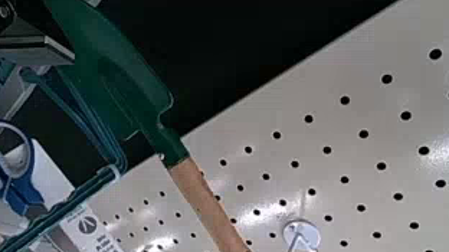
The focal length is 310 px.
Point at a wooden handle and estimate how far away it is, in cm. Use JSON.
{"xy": [186, 174], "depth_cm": 19.6}
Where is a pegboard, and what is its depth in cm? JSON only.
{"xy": [370, 147], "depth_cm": 23.1}
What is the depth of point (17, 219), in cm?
28.1
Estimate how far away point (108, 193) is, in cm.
37.0
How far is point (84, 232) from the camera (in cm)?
30.3
